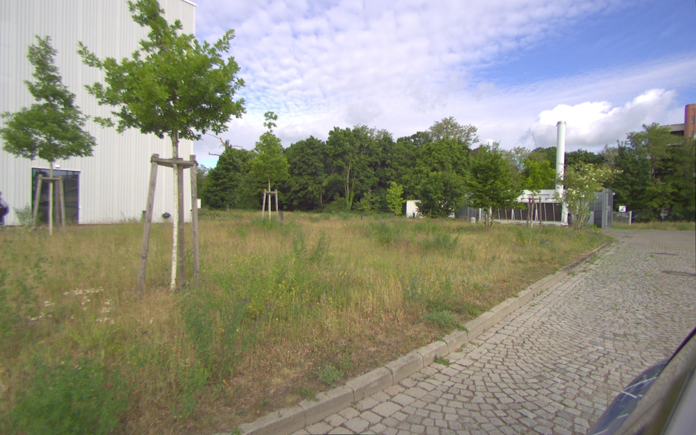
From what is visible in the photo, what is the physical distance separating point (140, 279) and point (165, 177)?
1909 cm

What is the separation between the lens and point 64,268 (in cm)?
687

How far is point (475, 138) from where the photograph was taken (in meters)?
72.4

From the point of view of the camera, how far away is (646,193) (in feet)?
179

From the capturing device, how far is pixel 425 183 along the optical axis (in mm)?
37137

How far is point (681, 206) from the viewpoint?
49.1 meters

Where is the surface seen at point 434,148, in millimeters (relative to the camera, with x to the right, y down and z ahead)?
(14407, -9837, 56850)

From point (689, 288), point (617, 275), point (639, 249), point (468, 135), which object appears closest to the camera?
point (689, 288)

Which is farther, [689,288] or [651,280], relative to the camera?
[651,280]

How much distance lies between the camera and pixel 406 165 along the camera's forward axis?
220 feet

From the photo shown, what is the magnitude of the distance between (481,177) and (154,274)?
15.4 metres

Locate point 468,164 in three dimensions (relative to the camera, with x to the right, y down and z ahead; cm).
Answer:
(641, -238, 1841)

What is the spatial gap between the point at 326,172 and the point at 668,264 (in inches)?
2507

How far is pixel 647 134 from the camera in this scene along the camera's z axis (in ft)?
174

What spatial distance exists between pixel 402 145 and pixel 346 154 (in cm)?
1278

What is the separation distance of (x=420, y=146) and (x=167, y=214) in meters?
49.8

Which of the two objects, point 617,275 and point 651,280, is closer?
point 651,280

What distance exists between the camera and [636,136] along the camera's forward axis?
54607 millimetres

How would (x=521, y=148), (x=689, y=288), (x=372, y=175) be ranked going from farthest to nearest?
(x=372, y=175) > (x=521, y=148) > (x=689, y=288)

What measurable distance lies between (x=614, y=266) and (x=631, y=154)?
190 feet

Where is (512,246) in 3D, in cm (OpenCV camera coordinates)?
(581, 110, 1232)

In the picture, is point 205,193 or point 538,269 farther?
point 205,193

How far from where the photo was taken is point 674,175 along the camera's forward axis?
50.3 metres
